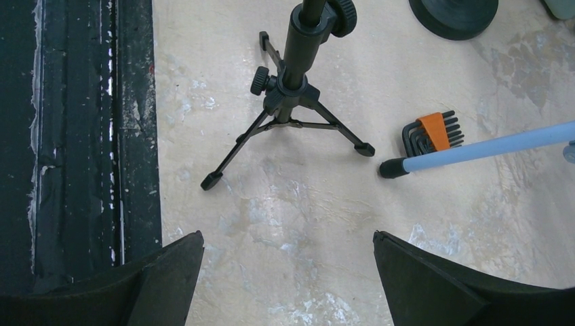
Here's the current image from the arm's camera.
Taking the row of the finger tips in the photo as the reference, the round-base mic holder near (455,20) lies above it.
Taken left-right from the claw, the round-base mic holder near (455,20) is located 7.7 inches to the right.
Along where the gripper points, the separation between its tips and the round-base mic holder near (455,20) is 10.9 inches.
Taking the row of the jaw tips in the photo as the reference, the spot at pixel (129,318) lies below it.
